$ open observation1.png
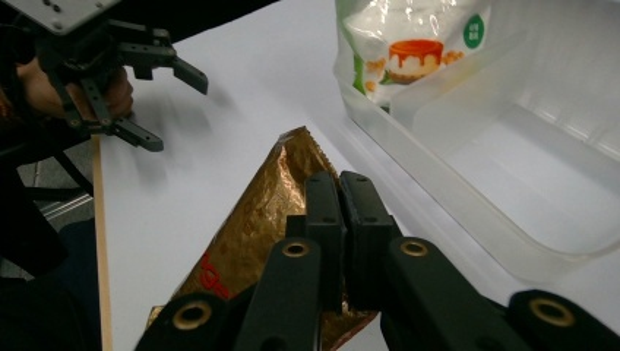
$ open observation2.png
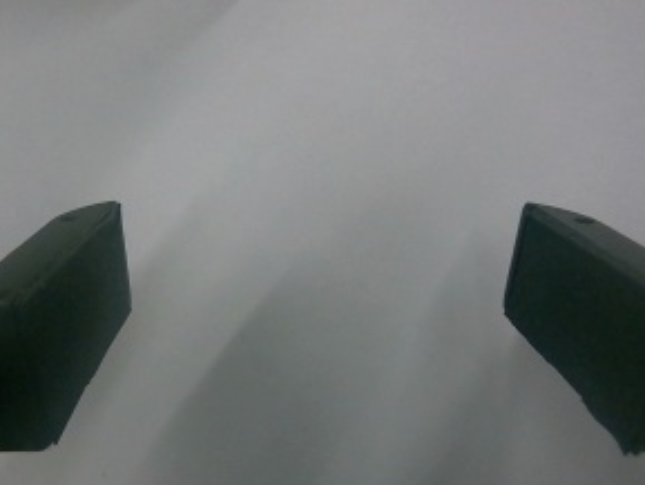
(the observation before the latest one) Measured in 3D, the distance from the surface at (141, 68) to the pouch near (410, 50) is 25.2 centimetres.
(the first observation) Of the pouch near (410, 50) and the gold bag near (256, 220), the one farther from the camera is the pouch.
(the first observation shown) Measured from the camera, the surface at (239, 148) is 31.2 centimetres away.
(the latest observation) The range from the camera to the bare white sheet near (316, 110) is 15.0 centimetres.
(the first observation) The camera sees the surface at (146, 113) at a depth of 37.9 centimetres.
